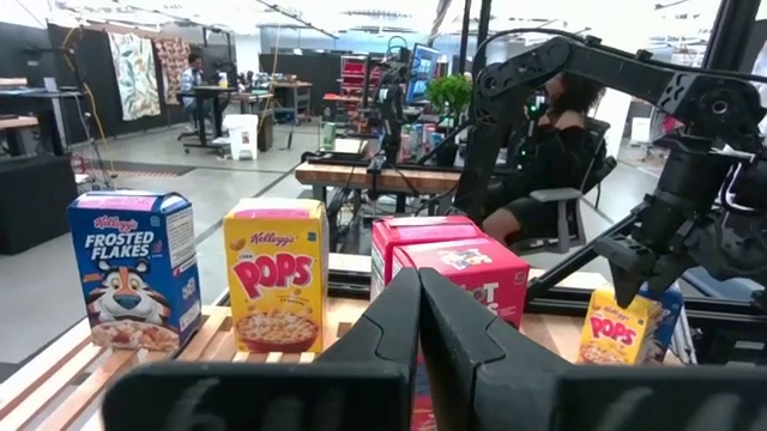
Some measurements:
What gripper opening do I need for the yellow box at column 276, row 228 in mm? A rough figure will do.
76
Figure out the length of the blue cereal box at column 132, row 225. Measure in mm. A rough figure will do.
128
What is the longest dimension of the yellow box at column 276, row 228 in mm? A rough figure will do.
127
i need the depth for the red box at column 475, row 261
Measure in mm. A rough figure will do.
227
